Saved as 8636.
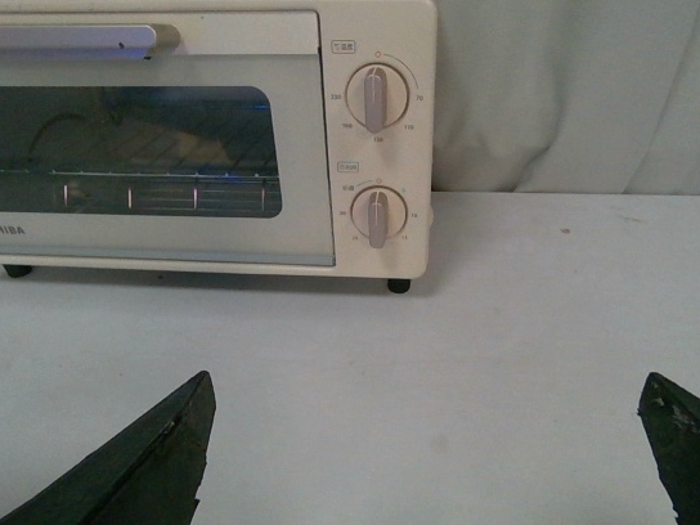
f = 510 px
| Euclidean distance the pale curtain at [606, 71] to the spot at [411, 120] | 27.3 cm |
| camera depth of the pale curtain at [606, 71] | 45.9 cm |
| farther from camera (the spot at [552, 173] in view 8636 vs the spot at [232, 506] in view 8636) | the spot at [552, 173] in view 8636 |
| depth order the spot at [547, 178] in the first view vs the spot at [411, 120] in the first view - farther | the spot at [547, 178] in the first view |
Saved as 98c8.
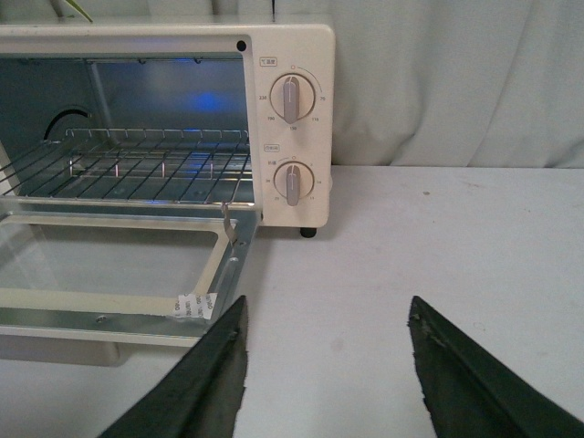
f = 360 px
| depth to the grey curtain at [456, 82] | 46.8 cm |
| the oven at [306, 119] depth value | 29.8 cm |
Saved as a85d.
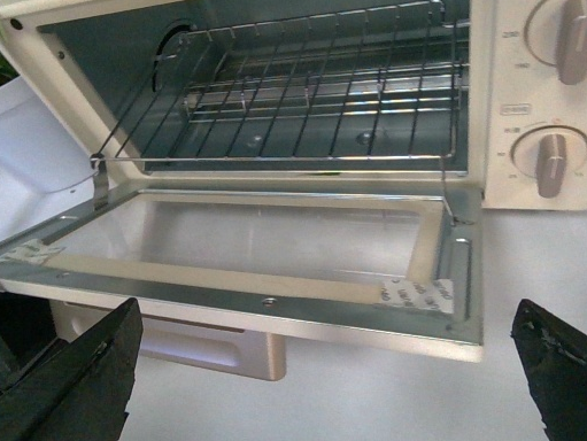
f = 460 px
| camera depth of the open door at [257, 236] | 36.5 cm |
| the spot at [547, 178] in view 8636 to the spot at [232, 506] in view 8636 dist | 43.8 cm |
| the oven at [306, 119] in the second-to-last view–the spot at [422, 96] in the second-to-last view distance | 25.9 cm |
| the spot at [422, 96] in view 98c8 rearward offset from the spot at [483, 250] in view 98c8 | 10.6 cm |
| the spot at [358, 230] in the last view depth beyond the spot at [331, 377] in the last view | 6.3 cm |
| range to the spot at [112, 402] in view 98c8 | 23.4 cm |
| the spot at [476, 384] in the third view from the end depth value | 30.8 cm |
